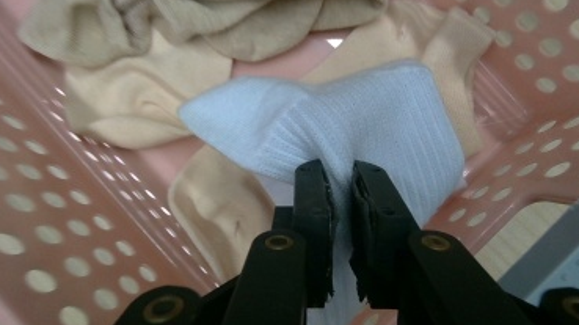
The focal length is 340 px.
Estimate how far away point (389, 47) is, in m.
0.17
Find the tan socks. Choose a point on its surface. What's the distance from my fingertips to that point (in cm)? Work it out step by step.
Where the fingertips would meet: pixel (333, 187), depth ≈ 11.2 cm
Tan socks: pixel (212, 18), depth ≈ 15.9 cm
Forward = object depth - fingertip depth = 15.9 - 11.2 = 4.7 cm
Right of the fingertips ≈ -5.3 cm
Down from the fingertips ≈ -7.6 cm
Total distance = √(forward² + right² + down²) = √(4.7² + (-5.3)² + (-7.6)²) = 10.4 cm
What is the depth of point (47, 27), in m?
0.16
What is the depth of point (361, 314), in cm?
14.2
